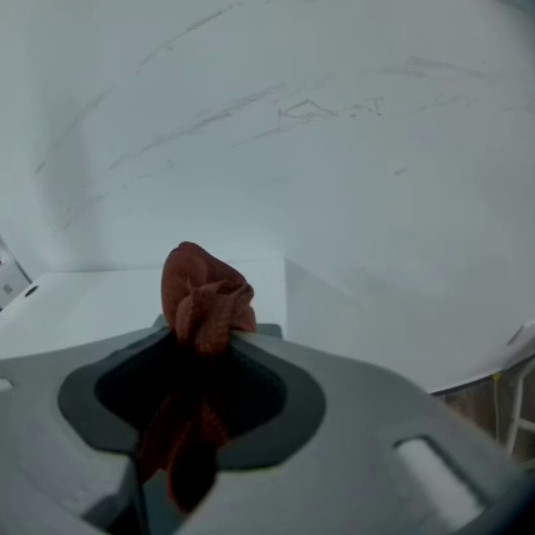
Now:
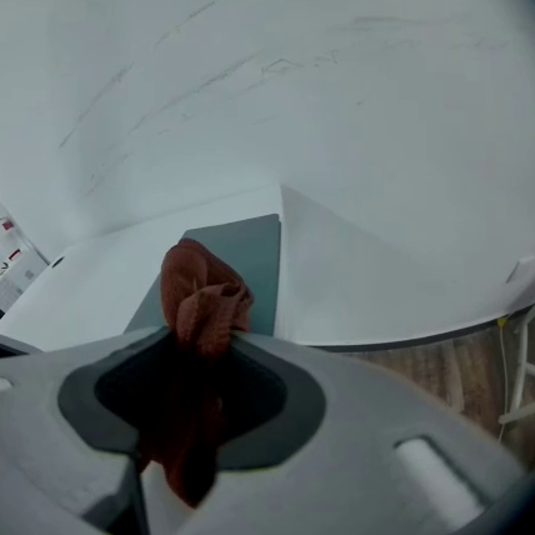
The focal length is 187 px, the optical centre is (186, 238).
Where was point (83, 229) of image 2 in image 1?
[60, 258]
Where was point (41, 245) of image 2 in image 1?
[22, 261]
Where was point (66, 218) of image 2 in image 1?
[45, 243]
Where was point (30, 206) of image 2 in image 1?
[12, 222]
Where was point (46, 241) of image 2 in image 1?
[26, 260]
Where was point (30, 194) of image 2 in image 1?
[12, 211]
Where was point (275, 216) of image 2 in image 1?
[275, 326]
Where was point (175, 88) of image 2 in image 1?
[164, 124]
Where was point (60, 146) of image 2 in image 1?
[38, 171]
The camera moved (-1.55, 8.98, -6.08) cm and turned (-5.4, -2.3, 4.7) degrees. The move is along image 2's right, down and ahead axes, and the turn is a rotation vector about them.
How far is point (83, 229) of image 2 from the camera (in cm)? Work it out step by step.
In image 1: (60, 258)
Lens distortion: too large to triangulate
Depth by eye: about 70.6 cm
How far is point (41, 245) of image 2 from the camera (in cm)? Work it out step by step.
In image 1: (22, 261)
Lens distortion: too large to triangulate
Depth by eye: about 112.8 cm
